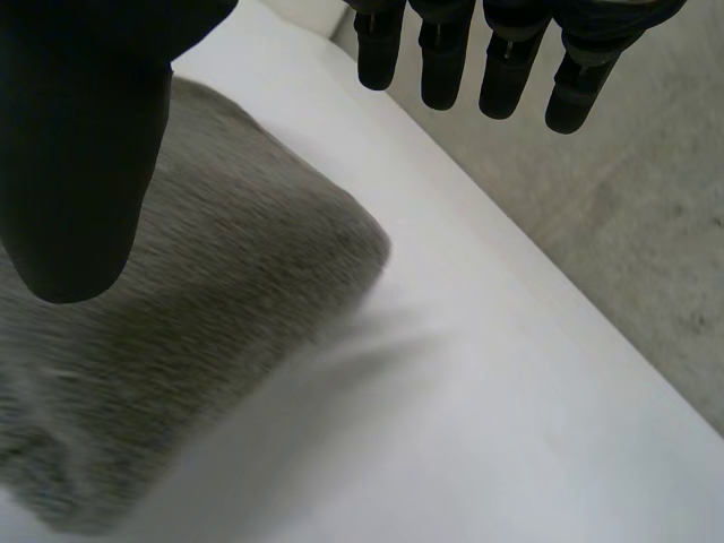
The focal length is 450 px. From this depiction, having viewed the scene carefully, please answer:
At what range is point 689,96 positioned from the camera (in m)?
0.523

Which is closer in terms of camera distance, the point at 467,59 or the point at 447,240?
the point at 447,240

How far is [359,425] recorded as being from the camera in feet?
0.721

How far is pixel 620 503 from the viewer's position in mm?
296

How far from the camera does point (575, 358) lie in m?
0.429

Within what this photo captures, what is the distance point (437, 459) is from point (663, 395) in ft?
1.347

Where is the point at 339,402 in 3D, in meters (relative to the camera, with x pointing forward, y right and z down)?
(0.225, -0.009, 0.068)

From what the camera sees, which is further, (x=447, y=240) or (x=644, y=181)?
(x=644, y=181)

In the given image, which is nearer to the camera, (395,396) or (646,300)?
(395,396)

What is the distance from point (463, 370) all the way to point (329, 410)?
12.1 cm

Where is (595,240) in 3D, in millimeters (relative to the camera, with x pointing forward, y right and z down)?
(598, 320, -37)

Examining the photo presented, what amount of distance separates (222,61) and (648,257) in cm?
55.6

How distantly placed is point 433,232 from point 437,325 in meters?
0.149

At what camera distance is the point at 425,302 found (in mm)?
341

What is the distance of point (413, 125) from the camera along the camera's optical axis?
29.45 inches

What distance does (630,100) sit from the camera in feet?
1.845

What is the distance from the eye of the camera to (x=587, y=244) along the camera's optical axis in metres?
0.606
